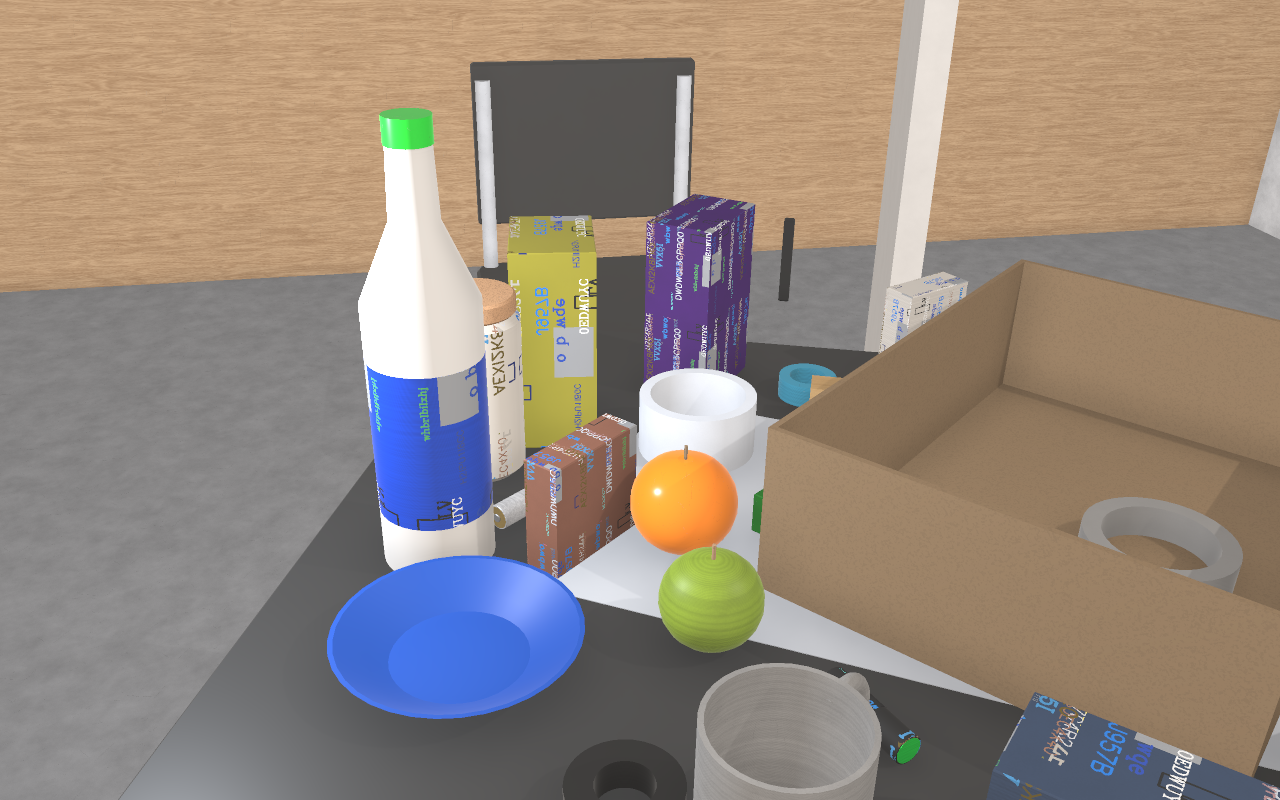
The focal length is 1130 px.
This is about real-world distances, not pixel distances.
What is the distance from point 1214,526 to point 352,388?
227.3 cm

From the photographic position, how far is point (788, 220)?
10.484 feet

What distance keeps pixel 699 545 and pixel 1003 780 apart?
289 millimetres

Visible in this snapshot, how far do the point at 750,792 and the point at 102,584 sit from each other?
187.4 cm

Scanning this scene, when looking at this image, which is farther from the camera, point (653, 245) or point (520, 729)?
point (653, 245)

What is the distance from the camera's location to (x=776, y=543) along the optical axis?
0.72 metres

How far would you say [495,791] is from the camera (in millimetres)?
589

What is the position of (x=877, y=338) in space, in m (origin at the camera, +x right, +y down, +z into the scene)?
(0.467, -0.121, 2.216)

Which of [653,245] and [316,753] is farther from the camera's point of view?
[653,245]

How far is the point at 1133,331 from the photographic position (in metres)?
0.93

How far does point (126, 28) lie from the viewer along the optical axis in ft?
9.95

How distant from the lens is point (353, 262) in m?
3.44

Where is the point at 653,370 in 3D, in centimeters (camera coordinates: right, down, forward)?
(1.2, -2.6, 98.8)

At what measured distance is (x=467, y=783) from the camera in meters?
0.59

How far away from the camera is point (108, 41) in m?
3.04

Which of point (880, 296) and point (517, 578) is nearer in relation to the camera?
point (517, 578)

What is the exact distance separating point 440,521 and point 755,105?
295.0cm
